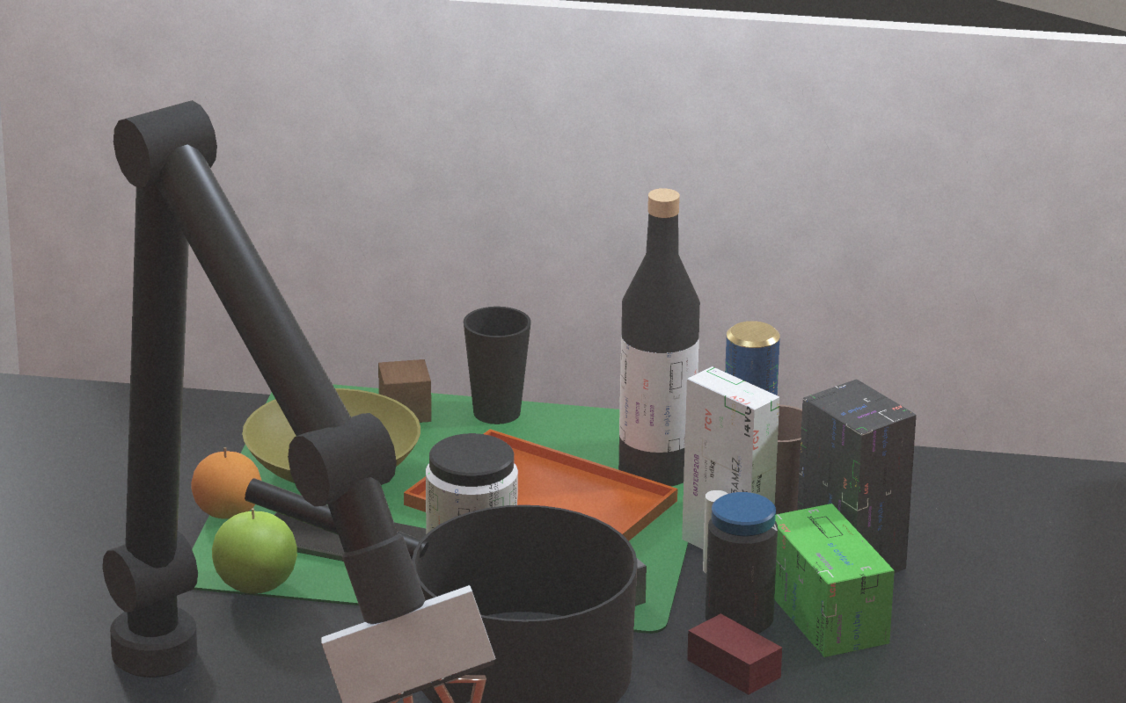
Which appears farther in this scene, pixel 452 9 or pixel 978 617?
pixel 452 9

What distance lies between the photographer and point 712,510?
10.303ft

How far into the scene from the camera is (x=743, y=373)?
3.423 m

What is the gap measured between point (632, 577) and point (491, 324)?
55.6 centimetres

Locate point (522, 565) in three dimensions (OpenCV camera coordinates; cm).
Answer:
(-3.7, 19.7, 317.8)

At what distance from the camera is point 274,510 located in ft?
10.243

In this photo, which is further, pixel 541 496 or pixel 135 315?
pixel 541 496

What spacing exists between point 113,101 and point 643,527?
858 mm

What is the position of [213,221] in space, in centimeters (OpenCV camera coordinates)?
(-28.3, -10.5, 279.6)

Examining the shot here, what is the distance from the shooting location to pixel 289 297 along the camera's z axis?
3.882 meters

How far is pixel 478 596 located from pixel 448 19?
0.779m

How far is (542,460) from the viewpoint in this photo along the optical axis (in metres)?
3.455

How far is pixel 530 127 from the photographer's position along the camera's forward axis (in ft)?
12.279

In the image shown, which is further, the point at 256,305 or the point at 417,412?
the point at 417,412

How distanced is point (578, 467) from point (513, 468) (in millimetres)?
234

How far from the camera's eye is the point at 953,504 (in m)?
3.396

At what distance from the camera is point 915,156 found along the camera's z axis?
3.693 m
